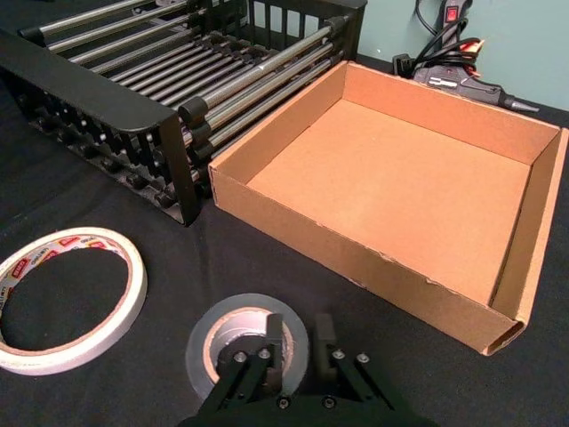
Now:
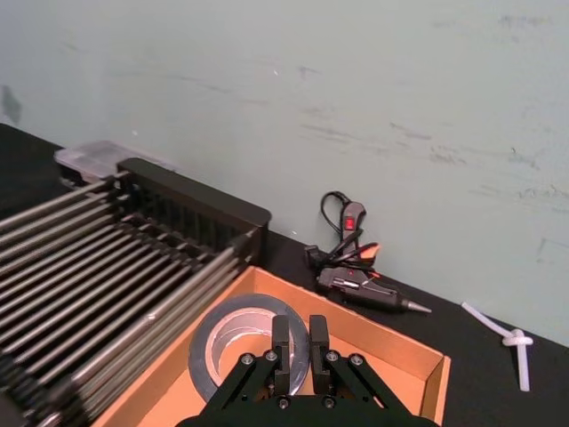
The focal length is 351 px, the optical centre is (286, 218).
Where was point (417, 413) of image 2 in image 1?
[523, 187]
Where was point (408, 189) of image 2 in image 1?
out of view
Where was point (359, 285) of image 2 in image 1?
[458, 83]
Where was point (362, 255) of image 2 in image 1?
[463, 49]
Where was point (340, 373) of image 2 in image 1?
on the gripper
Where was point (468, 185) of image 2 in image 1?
out of view
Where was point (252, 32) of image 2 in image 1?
out of view
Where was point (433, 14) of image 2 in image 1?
out of view
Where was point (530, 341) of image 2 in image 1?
out of view
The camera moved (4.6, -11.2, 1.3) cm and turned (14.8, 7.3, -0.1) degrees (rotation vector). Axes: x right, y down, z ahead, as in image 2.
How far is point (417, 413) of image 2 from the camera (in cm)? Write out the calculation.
In image 1: (523, 187)
Lens distortion: small
Without the rotation = (523, 187) rotated by (-14.8, -7.3, 0.1) degrees = (465, 278)
Parallax in y = 278 - 413 = -135 px
Pixels from centre = 278 - 218 = 60 px
Depth = (focal length × move down - pixels from centre × move ahead) / parallax = (351 × (-11.2) - 60 × 1.3) / (-135) = (-3931.2 - 78) / (-135) = -4009.2 / (-135) = 29.7 cm
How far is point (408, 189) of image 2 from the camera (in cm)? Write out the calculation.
In image 1: out of view, so can't triangulate
Estimated depth ≈ 36.5 cm
